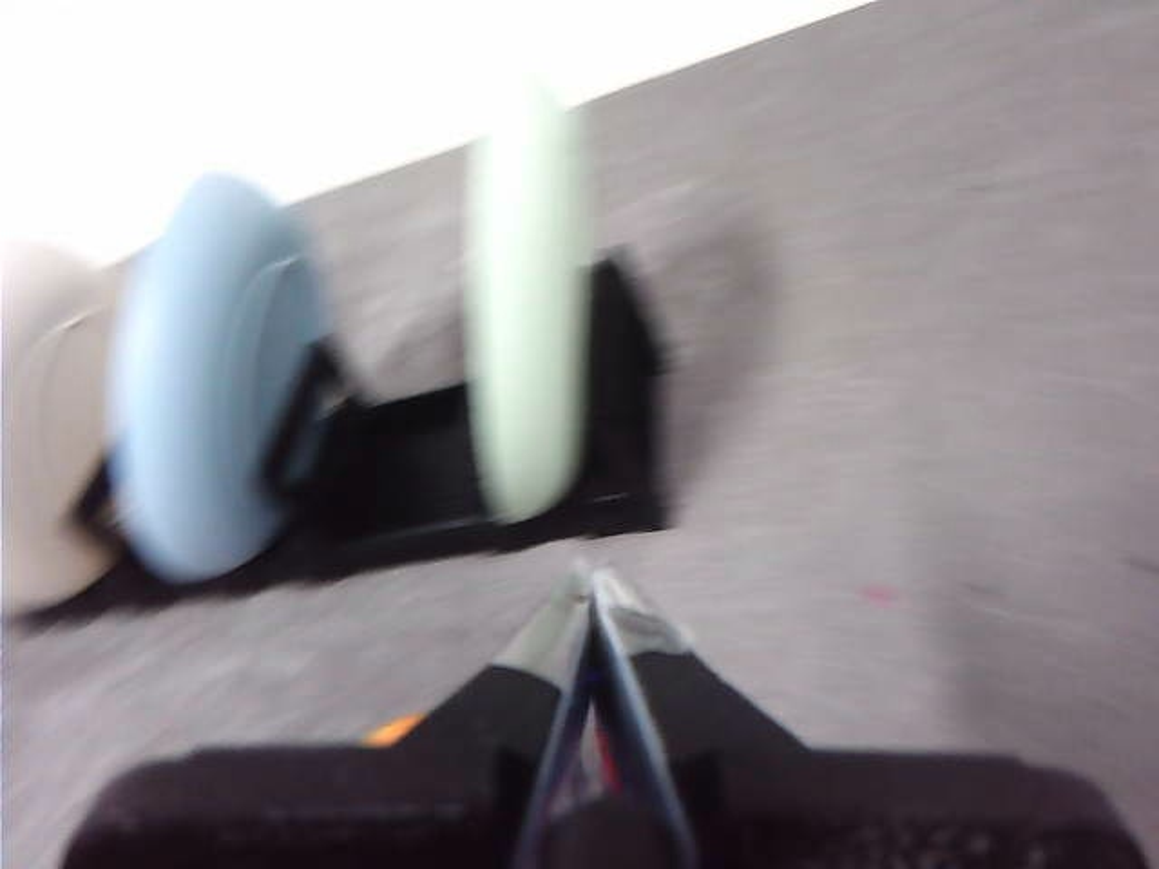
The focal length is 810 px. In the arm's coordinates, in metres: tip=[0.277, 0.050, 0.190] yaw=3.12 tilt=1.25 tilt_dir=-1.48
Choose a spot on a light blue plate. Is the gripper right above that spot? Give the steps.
Light blue plate: at (223, 317)
Where the gripper would land: below the image
Offset right in the image ~ -0.164 m
Offset up in the image ~ 0.194 m
Image right, in the arm's axes = (cos(yaw), sin(yaw)) = (cos(3.12), sin(3.12)) = (-1.000, 0.022)
Image up, in the arm's axes = (-sin(yaw), cos(yaw)) = (-0.022, -1.000)
Move = offset right * image right + offset up * image up = -0.164 * (-1.000, 0.022) + 0.194 * (-0.022, -1.000) = (0.160, -0.198) m
Target = tip + move = (0.277, 0.050) + (0.160, -0.198) = (0.437, -0.148) m
Distance to move = sqrt(0.160**2 + (-0.198)**2) = 0.255 m
Lined up (within 0.02 m)? 0.255 >= 0.02, so no
